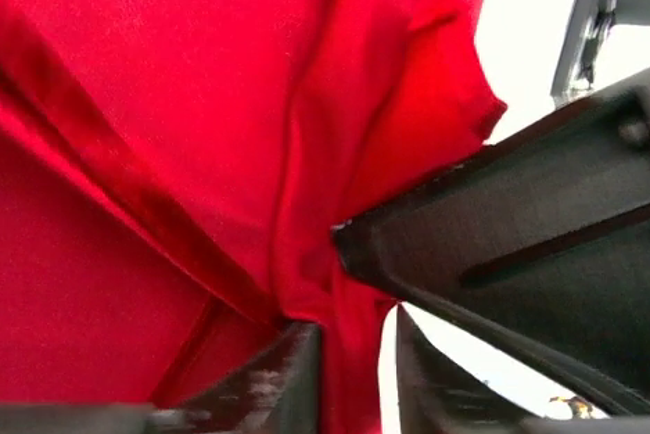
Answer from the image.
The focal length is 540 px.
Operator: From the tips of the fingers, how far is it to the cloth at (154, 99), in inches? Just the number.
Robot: 2.9
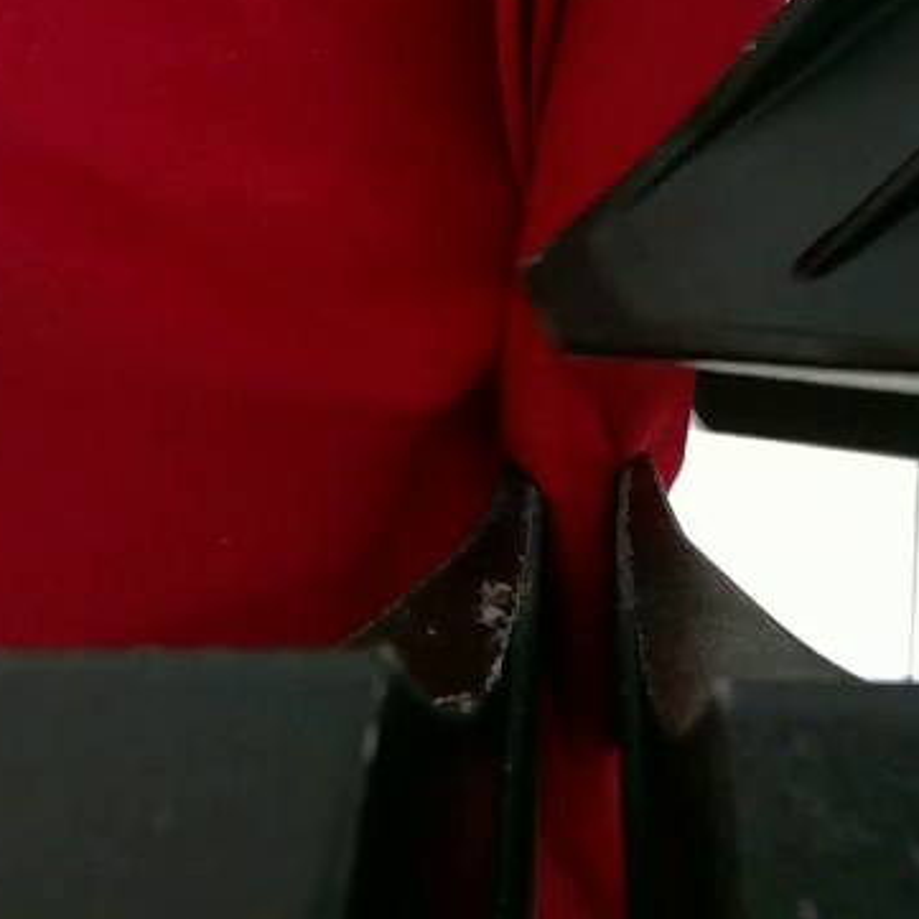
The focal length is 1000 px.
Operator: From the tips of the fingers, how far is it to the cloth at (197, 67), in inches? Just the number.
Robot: 3.0
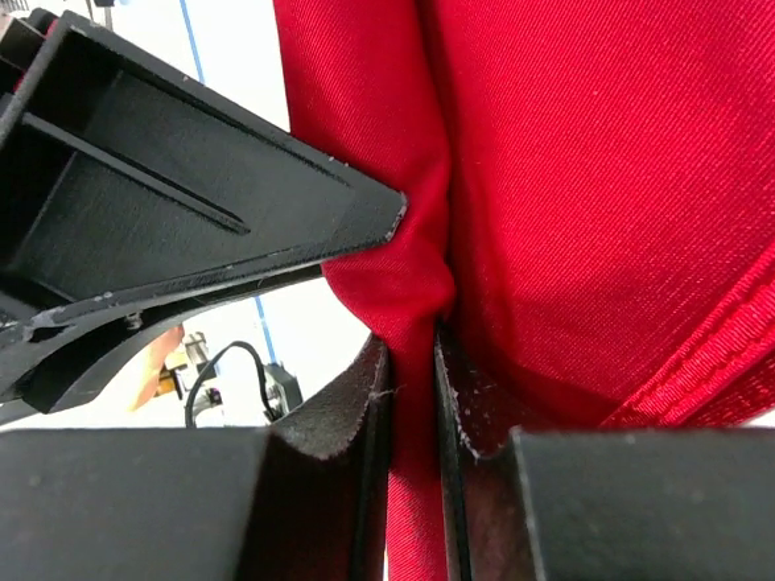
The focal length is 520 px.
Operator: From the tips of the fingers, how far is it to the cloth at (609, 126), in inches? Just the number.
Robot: 3.3
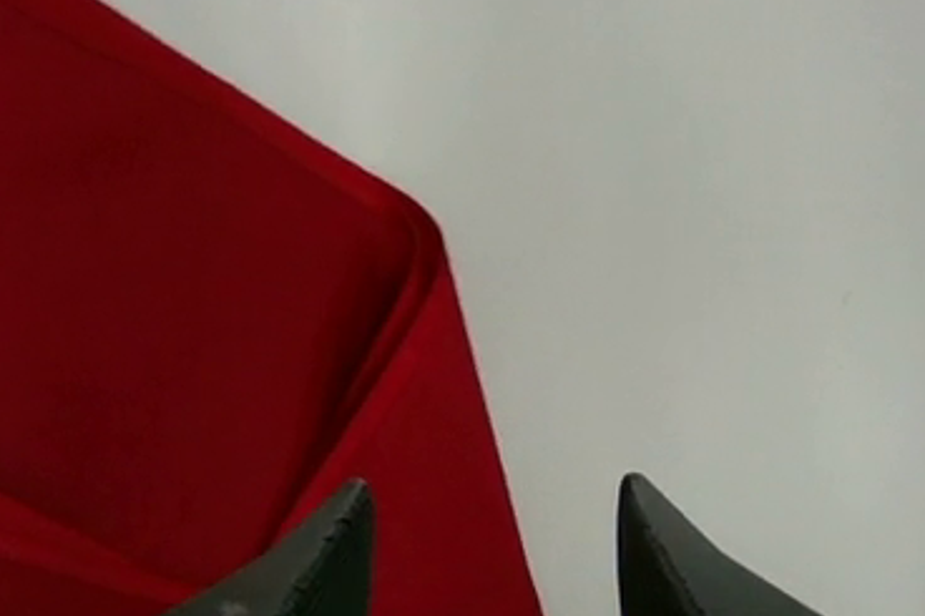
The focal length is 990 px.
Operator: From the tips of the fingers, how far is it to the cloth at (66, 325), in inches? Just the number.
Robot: 8.6
